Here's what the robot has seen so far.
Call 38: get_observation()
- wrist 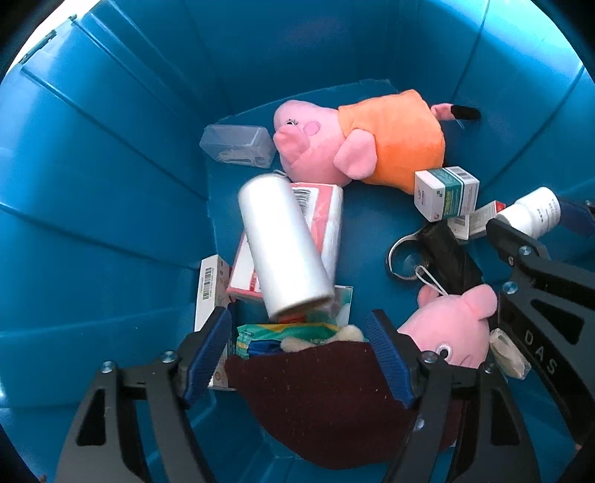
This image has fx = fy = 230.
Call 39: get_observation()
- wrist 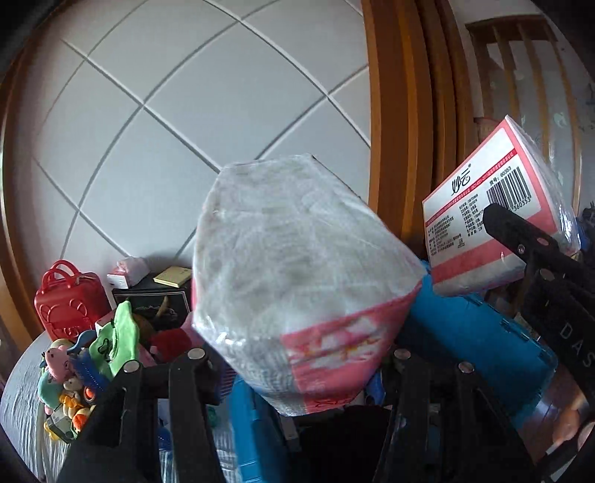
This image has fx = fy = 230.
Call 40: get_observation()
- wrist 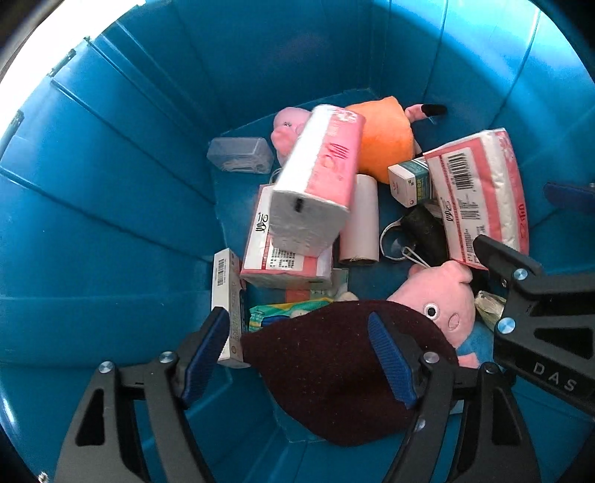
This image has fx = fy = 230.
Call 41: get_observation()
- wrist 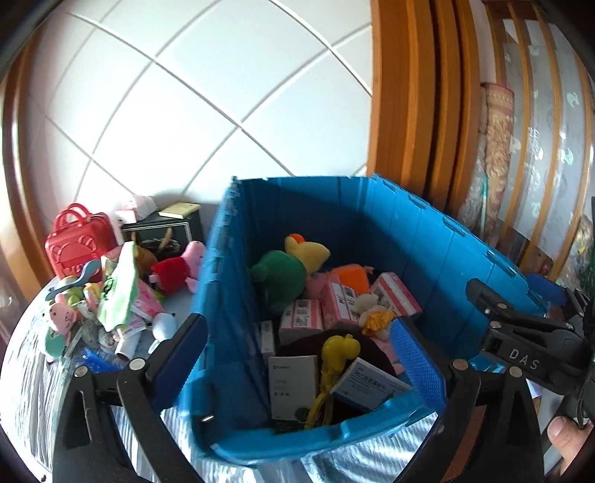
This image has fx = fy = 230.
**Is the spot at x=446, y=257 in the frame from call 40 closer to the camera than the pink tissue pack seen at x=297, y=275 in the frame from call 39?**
no

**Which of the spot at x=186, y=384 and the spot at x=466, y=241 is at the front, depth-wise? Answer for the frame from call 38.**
spot at x=186, y=384

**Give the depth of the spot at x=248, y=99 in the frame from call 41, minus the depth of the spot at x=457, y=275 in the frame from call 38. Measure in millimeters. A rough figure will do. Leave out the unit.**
448

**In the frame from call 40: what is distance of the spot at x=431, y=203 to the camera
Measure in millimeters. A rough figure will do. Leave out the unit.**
207

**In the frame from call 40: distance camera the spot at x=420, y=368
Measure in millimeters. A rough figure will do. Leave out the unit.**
69

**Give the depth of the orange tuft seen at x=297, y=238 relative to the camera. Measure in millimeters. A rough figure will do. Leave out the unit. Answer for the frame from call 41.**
566

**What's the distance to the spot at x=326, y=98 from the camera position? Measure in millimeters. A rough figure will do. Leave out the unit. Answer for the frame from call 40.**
320

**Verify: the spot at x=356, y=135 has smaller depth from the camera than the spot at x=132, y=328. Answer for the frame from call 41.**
no

